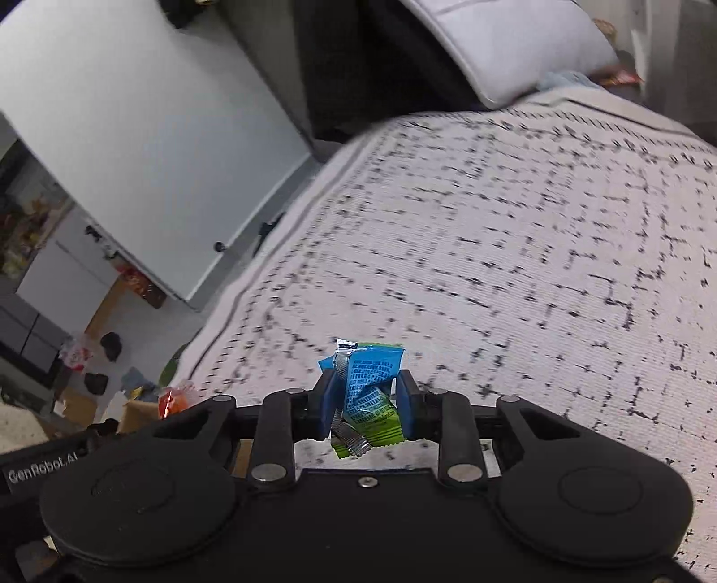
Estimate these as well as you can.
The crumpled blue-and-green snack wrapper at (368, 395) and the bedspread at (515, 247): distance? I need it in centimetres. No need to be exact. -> That's roughly 21 centimetres.
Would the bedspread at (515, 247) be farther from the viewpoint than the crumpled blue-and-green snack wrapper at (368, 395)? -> yep
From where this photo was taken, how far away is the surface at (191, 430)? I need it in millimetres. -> Its depth is about 76 millimetres.
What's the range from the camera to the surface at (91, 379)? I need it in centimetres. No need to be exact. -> 131 centimetres or so.
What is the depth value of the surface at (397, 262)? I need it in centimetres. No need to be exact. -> Roughly 32 centimetres.
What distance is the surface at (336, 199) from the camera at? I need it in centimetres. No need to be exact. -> That's 43 centimetres.
